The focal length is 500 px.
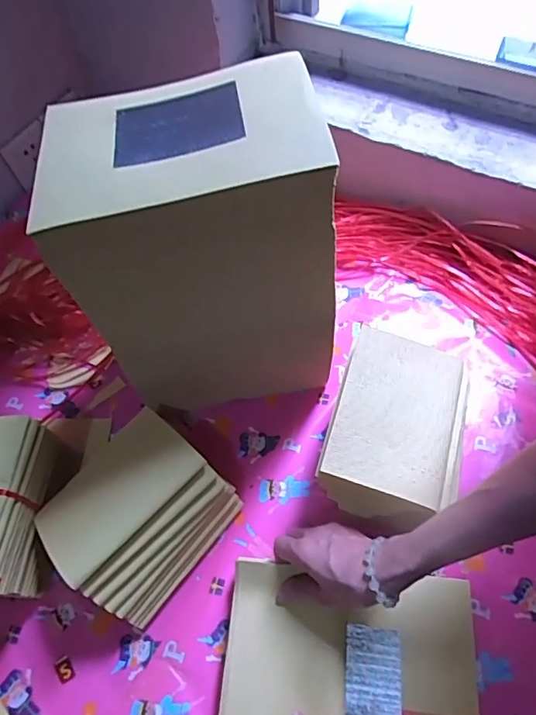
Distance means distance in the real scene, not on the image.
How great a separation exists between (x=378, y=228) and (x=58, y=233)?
1.615 ft

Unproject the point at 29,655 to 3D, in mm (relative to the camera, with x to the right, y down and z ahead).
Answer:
(-246, 307, 517)

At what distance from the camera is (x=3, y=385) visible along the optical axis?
0.673 metres

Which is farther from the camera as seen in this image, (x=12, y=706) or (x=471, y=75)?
(x=471, y=75)

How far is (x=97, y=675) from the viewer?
506 millimetres

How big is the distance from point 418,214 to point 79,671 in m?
0.689

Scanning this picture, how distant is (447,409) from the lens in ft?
1.639

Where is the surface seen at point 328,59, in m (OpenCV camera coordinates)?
(0.089, -0.439, 0.740)

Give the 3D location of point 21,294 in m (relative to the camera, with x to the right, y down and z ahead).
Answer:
(-0.352, -0.090, 0.715)

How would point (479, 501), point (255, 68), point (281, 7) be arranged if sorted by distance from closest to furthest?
point (479, 501), point (255, 68), point (281, 7)

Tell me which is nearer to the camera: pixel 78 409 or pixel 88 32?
pixel 78 409

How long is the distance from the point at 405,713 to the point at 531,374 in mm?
405

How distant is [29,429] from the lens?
0.522 meters

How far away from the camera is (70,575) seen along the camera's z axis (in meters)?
0.449

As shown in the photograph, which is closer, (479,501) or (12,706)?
(479,501)

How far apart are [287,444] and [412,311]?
25.9 centimetres

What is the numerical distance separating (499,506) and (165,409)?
15.43 inches

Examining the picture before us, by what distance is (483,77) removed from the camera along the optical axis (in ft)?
2.126

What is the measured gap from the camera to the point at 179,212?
372 mm

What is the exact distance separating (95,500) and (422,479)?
0.320 metres

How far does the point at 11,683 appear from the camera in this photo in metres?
0.505

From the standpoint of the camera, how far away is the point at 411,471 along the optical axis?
467 mm

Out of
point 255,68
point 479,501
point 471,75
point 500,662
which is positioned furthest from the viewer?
point 471,75
